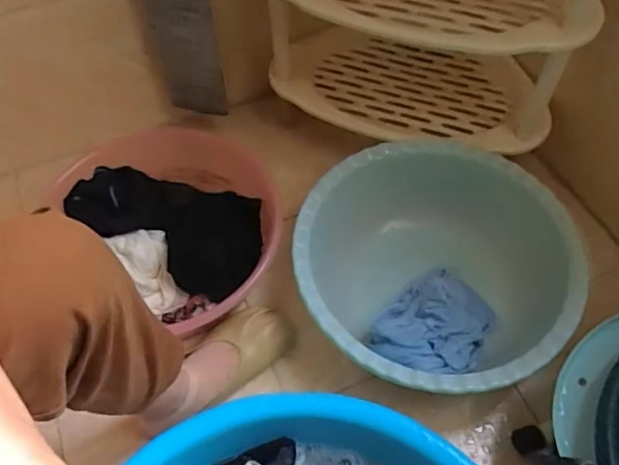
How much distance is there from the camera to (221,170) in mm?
898

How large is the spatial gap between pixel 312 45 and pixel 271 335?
536 mm

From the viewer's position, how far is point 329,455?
0.620 m

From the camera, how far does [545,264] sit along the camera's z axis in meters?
0.786

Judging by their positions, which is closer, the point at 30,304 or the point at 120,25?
the point at 30,304

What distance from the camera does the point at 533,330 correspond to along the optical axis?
30.61 inches

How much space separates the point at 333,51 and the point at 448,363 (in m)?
0.594

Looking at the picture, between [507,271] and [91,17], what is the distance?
72.1cm

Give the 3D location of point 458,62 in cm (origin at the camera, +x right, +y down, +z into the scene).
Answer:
(26.5, -30.2, 98.0)

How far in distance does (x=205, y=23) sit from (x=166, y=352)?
1.732ft

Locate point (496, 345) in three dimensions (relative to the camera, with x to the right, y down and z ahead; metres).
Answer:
(0.269, 0.163, 0.790)

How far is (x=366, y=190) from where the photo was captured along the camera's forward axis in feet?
2.744

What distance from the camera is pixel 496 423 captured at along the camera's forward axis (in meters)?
0.741

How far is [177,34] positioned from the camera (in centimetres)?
84.7

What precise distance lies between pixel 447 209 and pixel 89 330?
1.993 feet

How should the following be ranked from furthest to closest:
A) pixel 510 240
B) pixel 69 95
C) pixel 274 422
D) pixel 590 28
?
pixel 69 95 > pixel 510 240 > pixel 590 28 > pixel 274 422

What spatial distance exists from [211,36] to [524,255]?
0.577 m

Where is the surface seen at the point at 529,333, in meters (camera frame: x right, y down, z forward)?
(0.310, 0.143, 0.775)

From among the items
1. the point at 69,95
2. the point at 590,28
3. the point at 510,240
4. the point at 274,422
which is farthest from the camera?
the point at 69,95

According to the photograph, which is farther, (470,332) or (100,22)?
(100,22)

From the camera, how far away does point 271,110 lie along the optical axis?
3.254ft

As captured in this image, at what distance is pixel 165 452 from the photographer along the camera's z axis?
0.561m

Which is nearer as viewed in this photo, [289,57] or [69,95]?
[69,95]
